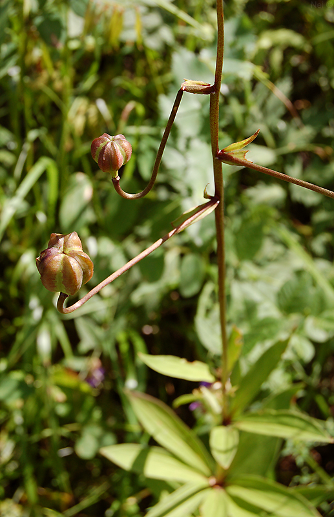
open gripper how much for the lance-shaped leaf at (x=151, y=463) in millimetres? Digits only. 18
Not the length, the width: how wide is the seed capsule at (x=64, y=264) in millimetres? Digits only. 21
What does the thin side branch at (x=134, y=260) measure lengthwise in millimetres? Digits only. 68
